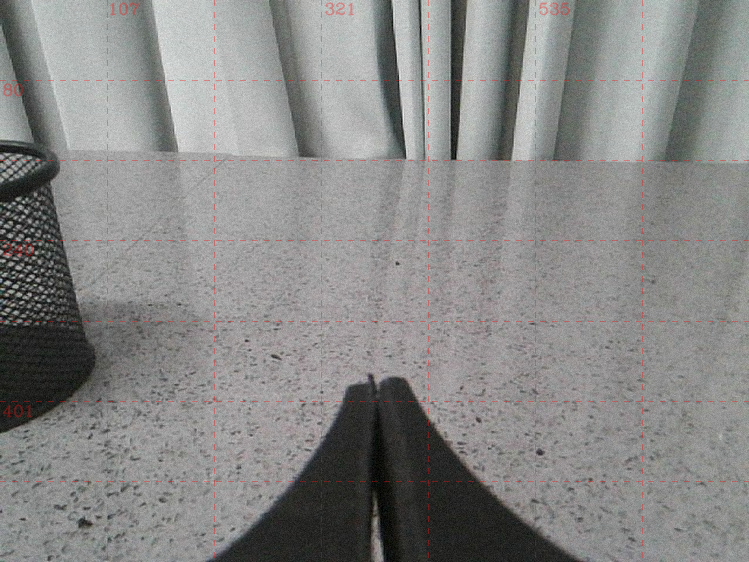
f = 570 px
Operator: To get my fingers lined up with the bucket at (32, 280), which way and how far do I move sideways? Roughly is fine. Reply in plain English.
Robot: 5 inches to the left, more or less.
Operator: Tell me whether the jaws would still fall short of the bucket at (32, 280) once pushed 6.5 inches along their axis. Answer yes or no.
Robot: no
